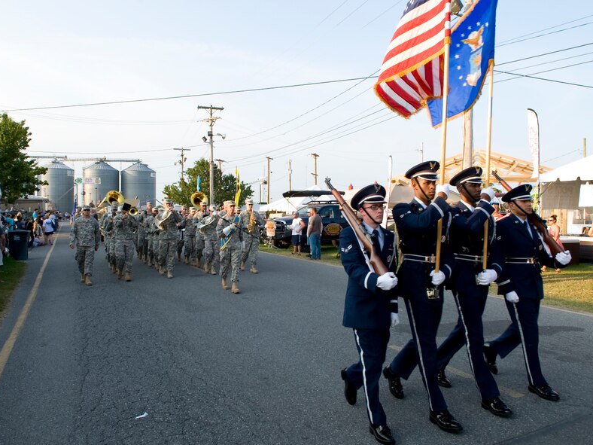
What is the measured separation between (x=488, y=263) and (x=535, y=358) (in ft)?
3.20

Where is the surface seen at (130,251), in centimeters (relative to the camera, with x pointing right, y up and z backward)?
(-424, -75, -1256)

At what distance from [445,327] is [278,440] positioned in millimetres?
4176

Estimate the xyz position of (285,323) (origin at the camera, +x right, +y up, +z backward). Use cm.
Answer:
(-16, -151, -738)

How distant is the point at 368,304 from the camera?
3.82m

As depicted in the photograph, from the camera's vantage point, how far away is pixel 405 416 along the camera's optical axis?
13.3 feet

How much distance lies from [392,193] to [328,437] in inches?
85.3

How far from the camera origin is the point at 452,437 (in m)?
3.68

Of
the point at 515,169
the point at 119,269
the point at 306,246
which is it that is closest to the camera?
the point at 119,269

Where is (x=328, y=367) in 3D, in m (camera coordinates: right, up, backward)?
(0.34, -1.56, -5.28)

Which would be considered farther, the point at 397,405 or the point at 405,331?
the point at 405,331

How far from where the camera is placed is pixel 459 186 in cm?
448

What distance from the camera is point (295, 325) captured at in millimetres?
7223

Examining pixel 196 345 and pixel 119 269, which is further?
pixel 119 269

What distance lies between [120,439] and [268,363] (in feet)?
6.62

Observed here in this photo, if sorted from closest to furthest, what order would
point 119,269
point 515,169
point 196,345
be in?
point 196,345 < point 119,269 < point 515,169

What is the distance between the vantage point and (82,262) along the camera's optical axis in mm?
12003

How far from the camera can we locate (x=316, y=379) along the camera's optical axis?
193 inches

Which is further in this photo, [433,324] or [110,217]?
[110,217]

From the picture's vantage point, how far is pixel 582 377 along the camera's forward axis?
4.94 m

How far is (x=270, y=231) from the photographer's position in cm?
2295

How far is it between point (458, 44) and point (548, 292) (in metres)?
5.68

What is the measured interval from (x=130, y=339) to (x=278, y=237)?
16659 mm
